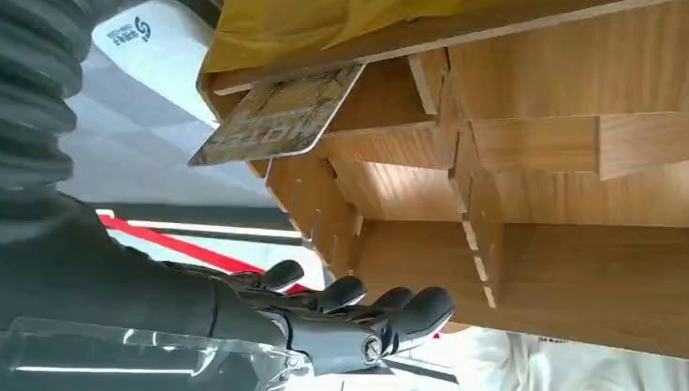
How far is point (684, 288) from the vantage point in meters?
0.191

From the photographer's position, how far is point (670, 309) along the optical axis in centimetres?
19.0

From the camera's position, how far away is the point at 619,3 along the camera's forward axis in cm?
10.0

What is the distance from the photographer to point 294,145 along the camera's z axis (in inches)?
4.72

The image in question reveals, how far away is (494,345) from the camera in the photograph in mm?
784

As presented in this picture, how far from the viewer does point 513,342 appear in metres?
0.792

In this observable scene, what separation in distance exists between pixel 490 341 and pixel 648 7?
777 millimetres

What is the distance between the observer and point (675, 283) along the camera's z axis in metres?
0.194

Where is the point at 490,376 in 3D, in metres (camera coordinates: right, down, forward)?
(0.278, 0.346, 0.768)

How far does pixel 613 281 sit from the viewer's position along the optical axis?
0.206 meters

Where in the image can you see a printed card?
[279, 117]

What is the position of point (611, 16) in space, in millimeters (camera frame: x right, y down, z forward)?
(81, -54, 121)
